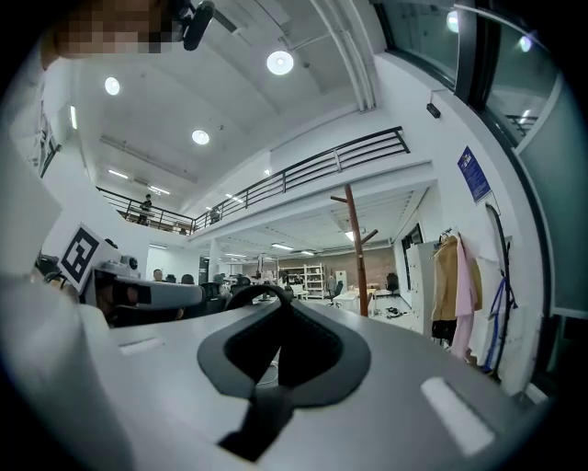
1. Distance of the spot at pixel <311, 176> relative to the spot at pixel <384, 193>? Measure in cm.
Going straight from the spot at pixel <384, 193> to the spot at pixel <311, 176> covers 151 cm.
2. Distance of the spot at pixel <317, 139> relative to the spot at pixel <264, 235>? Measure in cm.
Going straight from the spot at pixel <264, 235> to the spot at pixel <317, 139> covers 330 cm.
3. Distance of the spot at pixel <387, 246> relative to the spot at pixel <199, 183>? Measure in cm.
Going straight from the spot at pixel <199, 183> to the spot at pixel <387, 246> covers 954 cm.
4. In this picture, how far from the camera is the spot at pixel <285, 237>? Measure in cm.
The spot at pixel <285, 237> has a depth from the camera of 491 cm.
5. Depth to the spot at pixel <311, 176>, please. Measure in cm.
The depth at the spot at pixel <311, 176> is 284 cm.
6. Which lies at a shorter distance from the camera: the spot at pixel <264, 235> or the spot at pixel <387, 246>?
The spot at pixel <264, 235> and the spot at pixel <387, 246> differ in depth, and the closer of them is the spot at pixel <264, 235>.
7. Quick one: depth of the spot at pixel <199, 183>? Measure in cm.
The spot at pixel <199, 183> appears at a camera distance of 585 cm.
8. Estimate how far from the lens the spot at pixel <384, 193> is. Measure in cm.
Looking through the camera, the spot at pixel <384, 193> is about 190 cm away.
